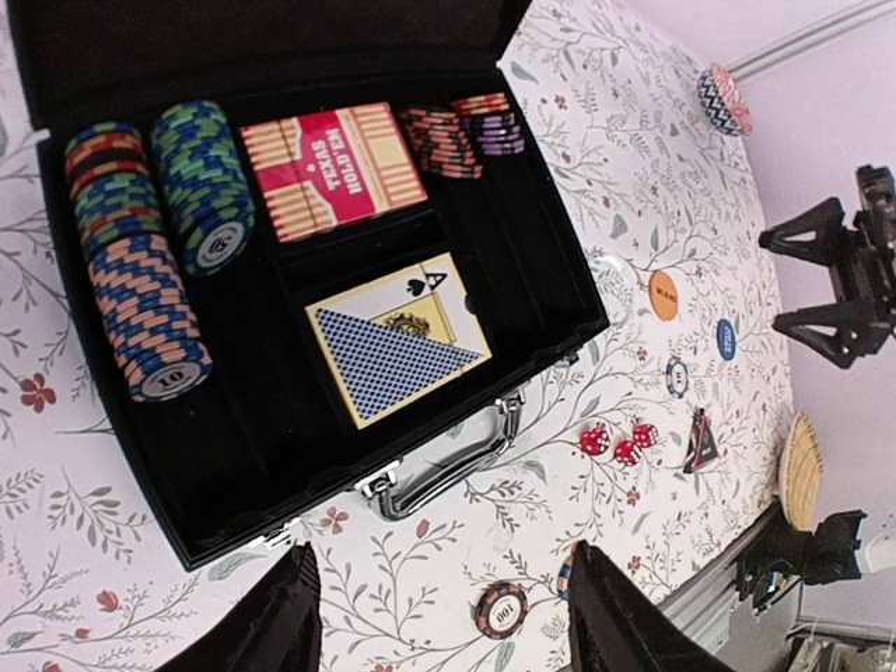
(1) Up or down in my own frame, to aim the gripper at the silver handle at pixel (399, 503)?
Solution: Down
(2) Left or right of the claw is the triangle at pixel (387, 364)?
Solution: Left
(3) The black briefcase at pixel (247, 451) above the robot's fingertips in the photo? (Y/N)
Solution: Y
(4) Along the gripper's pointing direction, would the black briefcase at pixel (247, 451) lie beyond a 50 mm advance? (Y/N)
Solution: Y
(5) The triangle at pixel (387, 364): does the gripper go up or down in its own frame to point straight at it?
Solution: Down
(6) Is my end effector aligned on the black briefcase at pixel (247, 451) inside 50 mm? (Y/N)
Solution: N
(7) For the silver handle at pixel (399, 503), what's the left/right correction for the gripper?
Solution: Left: 25 mm
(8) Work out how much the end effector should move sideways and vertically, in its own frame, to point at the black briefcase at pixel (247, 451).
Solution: Left: 89 mm and down: 48 mm
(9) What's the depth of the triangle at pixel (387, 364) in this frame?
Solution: Approx. 236 mm
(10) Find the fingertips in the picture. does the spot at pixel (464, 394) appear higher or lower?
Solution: Higher
